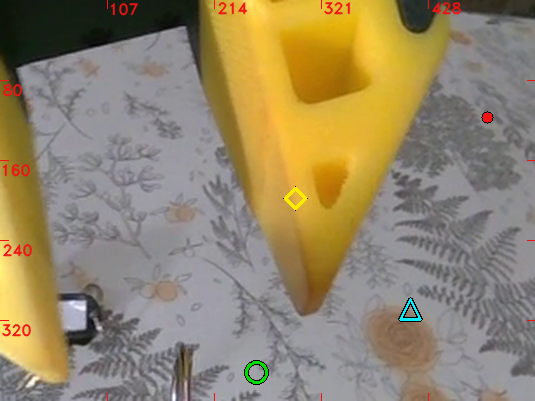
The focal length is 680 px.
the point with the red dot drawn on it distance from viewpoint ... 55.8 cm
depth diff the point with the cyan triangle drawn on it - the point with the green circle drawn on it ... 5.7 cm
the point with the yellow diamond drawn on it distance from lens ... 8.3 cm
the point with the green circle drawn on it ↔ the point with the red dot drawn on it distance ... 31.8 cm
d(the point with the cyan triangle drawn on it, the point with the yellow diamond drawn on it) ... 32.9 cm
